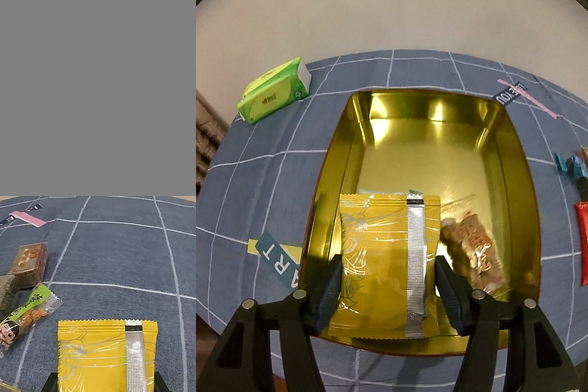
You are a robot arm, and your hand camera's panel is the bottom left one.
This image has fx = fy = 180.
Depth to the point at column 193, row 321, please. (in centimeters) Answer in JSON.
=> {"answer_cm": 14.2}
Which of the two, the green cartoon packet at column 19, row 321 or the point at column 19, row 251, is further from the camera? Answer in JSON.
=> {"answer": "point at column 19, row 251"}
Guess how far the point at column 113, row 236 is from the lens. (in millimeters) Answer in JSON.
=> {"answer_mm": 224}
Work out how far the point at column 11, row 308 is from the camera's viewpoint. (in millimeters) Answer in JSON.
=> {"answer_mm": 149}
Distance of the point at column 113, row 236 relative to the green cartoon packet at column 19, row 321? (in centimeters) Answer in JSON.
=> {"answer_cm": 15.4}
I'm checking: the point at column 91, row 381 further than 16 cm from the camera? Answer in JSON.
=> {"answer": false}
